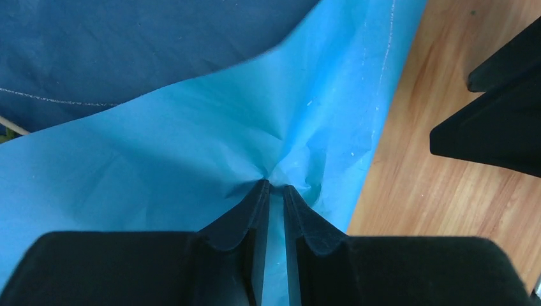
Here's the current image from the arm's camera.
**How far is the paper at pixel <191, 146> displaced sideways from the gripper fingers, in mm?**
Should be 39 millimetres to the left.

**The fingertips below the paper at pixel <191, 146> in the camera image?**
Yes.

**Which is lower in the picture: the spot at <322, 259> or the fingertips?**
In the picture, the spot at <322, 259> appears lower than the fingertips.

